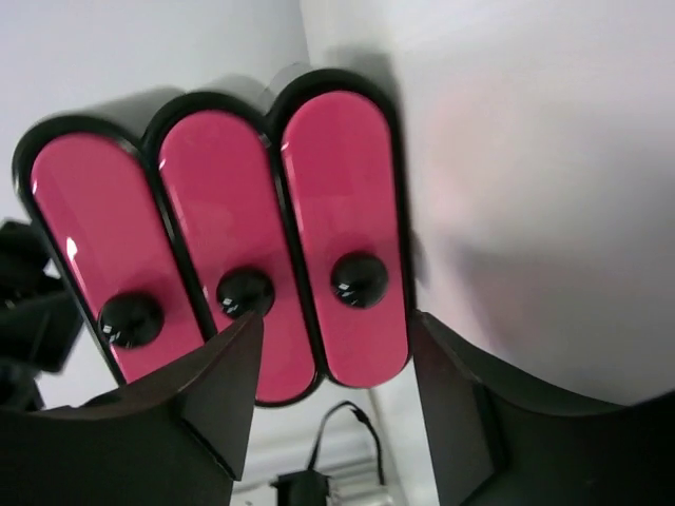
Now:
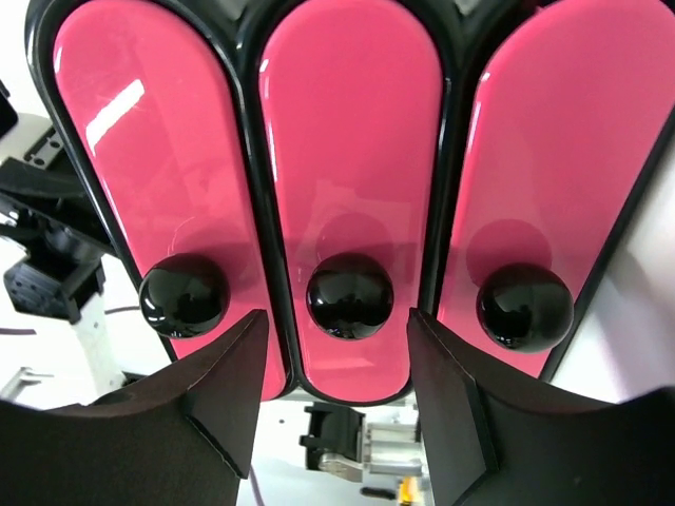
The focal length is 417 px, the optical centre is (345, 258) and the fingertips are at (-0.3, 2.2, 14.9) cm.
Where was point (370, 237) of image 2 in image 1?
[251, 253]
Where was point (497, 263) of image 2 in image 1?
[336, 254]
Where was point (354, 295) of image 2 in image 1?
[246, 288]
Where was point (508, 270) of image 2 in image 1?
[344, 257]
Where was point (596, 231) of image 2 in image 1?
[388, 222]
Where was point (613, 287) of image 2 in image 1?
[416, 257]
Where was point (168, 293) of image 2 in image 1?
[119, 317]
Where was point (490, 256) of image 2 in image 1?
[331, 251]
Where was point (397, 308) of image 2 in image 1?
[280, 296]
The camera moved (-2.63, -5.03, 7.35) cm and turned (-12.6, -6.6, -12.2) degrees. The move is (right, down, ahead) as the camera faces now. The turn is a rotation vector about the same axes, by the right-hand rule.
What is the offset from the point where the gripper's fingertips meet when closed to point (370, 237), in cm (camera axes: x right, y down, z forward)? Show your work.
In image 1: (251, 253)
Lens distortion: small
With the camera's turn undone = (251, 253) rotated by (12.6, 6.6, 12.2) degrees = (311, 146)
Parallax in y = 146 - 237 = -91 px
Pixels from centre = 146 - 258 = -112 px
Depth = (focal length * move down - pixels from centre * move ahead) / parallax = (417 * (-5.03) - (-112) * 7.35) / (-91) = (-2097.51 - (-823.2)) / (-91) = -1274.31 / (-91) = 14.0 cm
Right of the camera = (x - centre x) * depth / focal length = (370 - 345) * 14.0 / 417 = 0.8 cm
Down from the camera = (y - centre y) * depth / focal length = (237 - 258) * 14.0 / 417 = -0.7 cm
From the fingertips = (right, down, depth) - fingertips = (0.8, -0.7, 14.0) - (-0.3, 2.2, 14.9) = (1.1, -2.9, -0.9) cm
Is that point where the fingertips would close? no
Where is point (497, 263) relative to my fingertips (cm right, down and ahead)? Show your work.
In image 1: (336, 254)
Lens distortion: small
With the camera's turn undone = (336, 254) rotated by (12.6, 6.6, 12.2) degrees = (395, 164)
Parallax in x = 395 - 497 = -102 px
Pixels from centre = 395 - 345 = 50 px
Depth = (focal length * move right - pixels from centre * move ahead) / parallax = (417 * (-2.63) - 50 * 7.35) / (-102) = (-1096.71 - 367.5) / (-102) = -1464.21 / (-102) = 14.4 cm
Right of the camera = (x - centre x) * depth / focal length = (497 - 345) * 14.4 / 417 = 5.2 cm
Down from the camera = (y - centre y) * depth / focal length = (263 - 258) * 14.4 / 417 = 0.2 cm
From the fingertips = (right, down, depth) - fingertips = (5.2, 0.2, 14.4) - (-0.3, 2.2, 14.9) = (5.5, -2.0, -0.5) cm
Is that point where the fingertips would close? no
